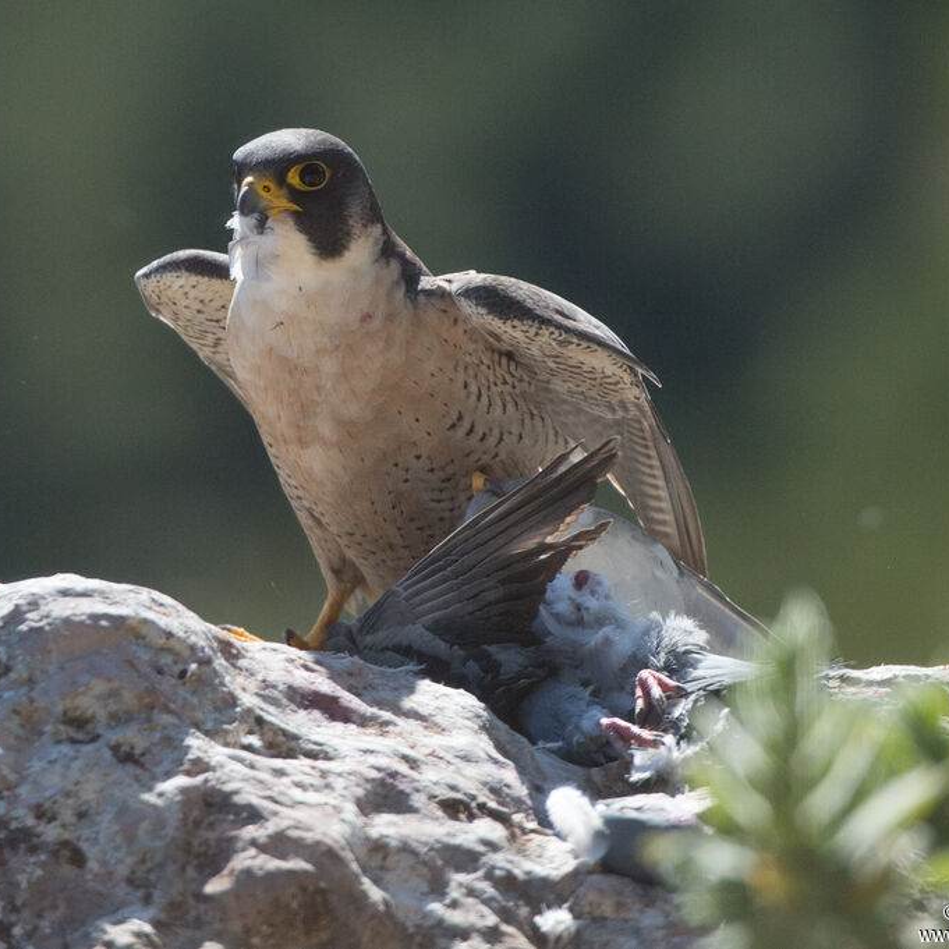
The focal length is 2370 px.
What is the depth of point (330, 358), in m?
1.108
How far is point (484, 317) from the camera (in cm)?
111.8
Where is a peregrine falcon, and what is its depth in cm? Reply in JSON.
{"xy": [397, 368], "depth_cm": 111.4}
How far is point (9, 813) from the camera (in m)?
0.714
